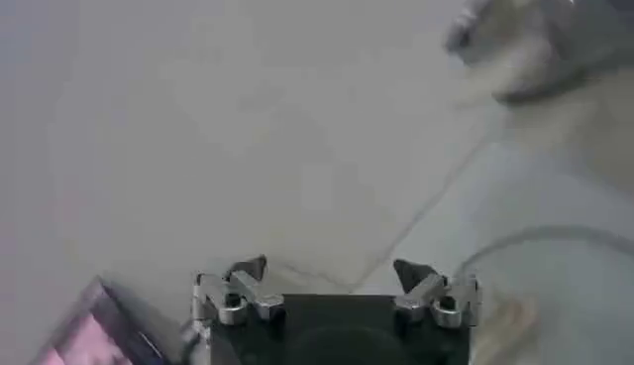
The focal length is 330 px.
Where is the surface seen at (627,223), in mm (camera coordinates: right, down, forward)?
(284, 37, 296)

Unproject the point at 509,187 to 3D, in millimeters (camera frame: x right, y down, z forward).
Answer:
(282, 7, 470)

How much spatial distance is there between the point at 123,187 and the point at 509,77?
28.03 inches

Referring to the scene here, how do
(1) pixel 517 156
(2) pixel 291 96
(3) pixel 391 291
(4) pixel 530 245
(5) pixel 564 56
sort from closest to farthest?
(5) pixel 564 56, (4) pixel 530 245, (1) pixel 517 156, (3) pixel 391 291, (2) pixel 291 96

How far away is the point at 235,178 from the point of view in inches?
26.23

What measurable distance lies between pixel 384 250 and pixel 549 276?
0.36m

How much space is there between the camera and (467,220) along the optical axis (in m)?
0.51

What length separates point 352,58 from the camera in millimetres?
607

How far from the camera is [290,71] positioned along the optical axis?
2.026ft

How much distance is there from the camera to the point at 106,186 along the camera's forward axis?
0.69 meters

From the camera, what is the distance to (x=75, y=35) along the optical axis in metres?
0.61

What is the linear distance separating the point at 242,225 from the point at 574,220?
55.0 cm

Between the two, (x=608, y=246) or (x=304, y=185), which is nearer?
(x=608, y=246)

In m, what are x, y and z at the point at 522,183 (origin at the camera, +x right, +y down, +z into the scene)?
(0.289, 0.001, 0.453)

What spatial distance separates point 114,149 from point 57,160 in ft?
0.42

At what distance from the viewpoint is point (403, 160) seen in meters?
0.64

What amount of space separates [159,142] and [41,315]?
1.707 feet

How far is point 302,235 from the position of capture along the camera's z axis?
68.3 cm

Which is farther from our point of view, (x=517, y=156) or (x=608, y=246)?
(x=517, y=156)

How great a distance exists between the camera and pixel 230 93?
63.2 cm

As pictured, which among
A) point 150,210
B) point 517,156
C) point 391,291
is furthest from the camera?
point 150,210

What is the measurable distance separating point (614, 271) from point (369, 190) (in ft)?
1.33
